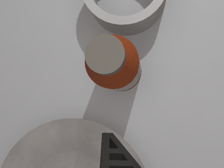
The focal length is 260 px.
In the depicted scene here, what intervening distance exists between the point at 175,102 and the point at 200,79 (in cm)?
3.8

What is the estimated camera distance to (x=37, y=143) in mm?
311

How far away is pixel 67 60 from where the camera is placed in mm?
323

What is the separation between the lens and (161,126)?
0.996 ft

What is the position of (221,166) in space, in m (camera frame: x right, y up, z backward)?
(0.122, -0.092, -0.293)

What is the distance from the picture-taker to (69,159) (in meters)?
0.31

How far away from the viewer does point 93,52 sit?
191 millimetres

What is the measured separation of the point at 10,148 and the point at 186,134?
0.697 ft

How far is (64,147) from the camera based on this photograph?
311 mm

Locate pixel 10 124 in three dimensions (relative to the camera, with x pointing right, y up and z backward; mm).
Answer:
(-127, -50, -329)

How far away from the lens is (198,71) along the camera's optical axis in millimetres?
301

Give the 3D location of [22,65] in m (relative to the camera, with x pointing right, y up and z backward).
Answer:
(-0.113, 0.024, -0.331)

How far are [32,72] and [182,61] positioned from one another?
0.608ft

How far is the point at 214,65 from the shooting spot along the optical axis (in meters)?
0.30

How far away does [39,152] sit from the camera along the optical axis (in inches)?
12.27

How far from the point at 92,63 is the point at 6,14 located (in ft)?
0.68
